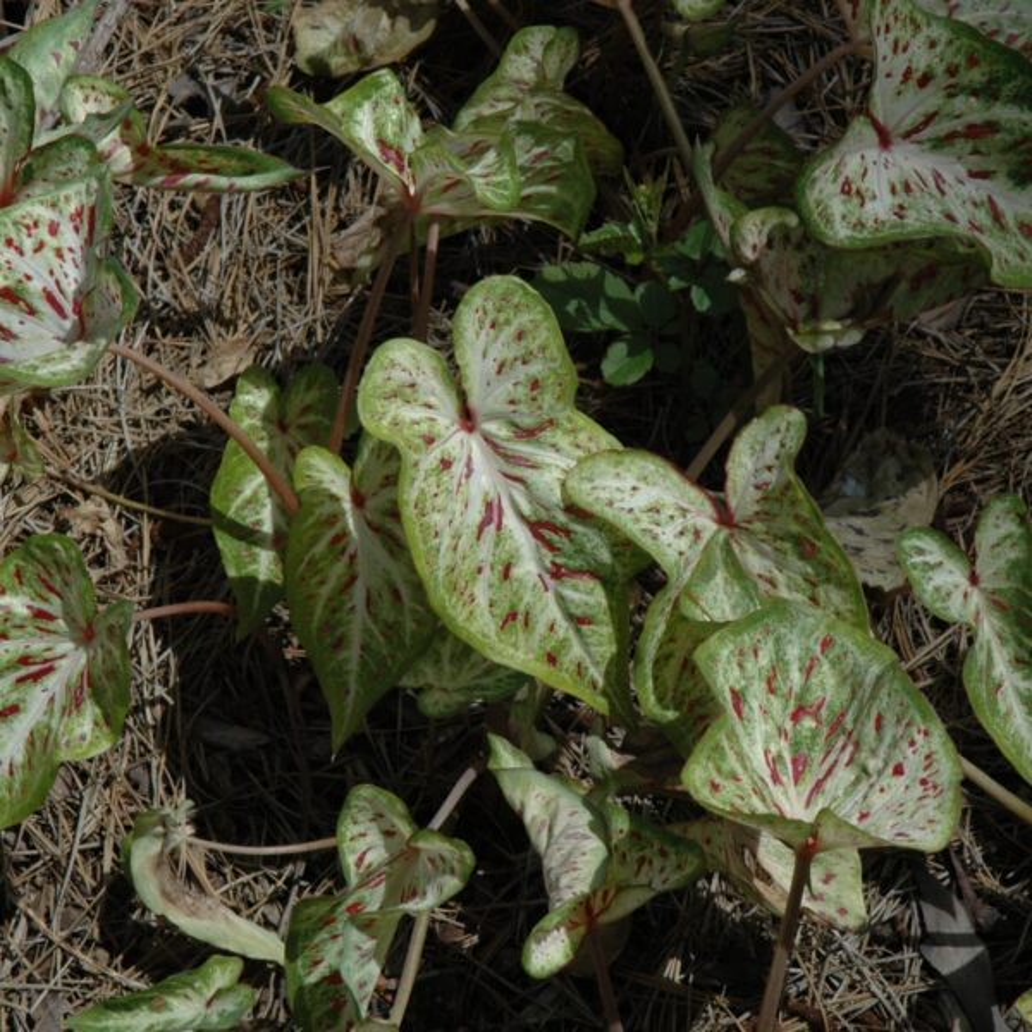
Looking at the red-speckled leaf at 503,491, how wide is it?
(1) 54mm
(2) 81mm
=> (2)
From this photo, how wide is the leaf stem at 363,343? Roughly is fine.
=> 6mm
